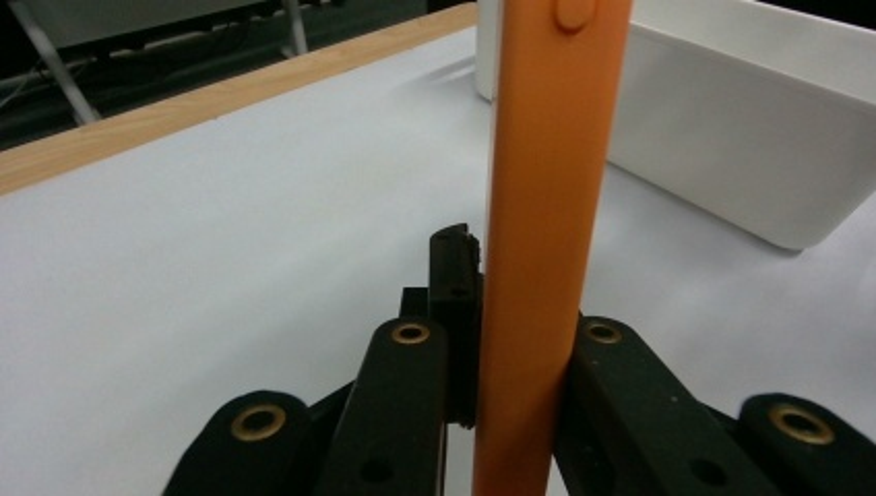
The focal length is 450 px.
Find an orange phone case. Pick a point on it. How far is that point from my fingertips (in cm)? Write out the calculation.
Where the fingertips would meet: at (476, 278), depth: about 11.4 cm
Orange phone case: at (565, 36), depth: about 5.0 cm
Forward = object depth - fingertip depth = 5.0 - 11.4 = -6.4 cm
Right of the fingertips: about 0.5 cm
Down from the fingertips: about -3.1 cm
Total distance = sqrt(forward^2 + right^2 + down^2) = sqrt((-6.4)^2 + 0.5^2 + (-3.1)^2) = 7.1 cm
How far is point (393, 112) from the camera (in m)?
0.362
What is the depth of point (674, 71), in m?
0.250
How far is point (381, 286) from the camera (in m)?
0.242
